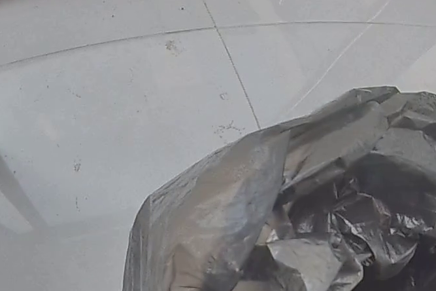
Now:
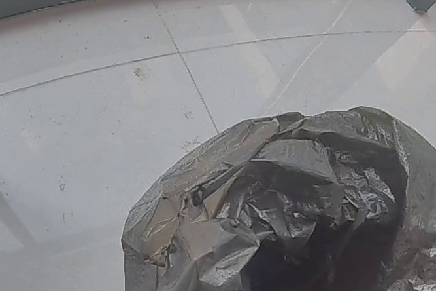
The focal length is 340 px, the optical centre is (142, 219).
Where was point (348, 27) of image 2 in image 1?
[395, 17]
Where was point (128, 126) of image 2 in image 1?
[156, 104]
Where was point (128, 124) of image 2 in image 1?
[156, 101]
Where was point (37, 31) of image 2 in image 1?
out of view
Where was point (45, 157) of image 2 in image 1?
[62, 132]
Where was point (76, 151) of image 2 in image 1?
[97, 127]
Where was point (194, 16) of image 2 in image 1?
out of view
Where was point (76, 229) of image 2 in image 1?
[91, 213]
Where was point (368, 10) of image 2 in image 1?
[416, 2]
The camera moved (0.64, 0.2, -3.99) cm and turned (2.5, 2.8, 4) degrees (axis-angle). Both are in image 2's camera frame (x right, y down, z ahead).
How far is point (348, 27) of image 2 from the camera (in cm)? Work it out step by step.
Match in image 1: (395, 17)
Lens distortion: too large to triangulate
Estimated depth ≈ 53.7 cm
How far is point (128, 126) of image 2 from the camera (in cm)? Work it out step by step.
Match in image 1: (156, 104)
Lens distortion: small
With the camera's turn undone = (156, 104) rotated by (-2.5, -2.8, -4) degrees = (132, 120)
Parallax in y = 120 - 126 = -6 px, too small to triangulate
Estimated depth ≈ 42.7 cm
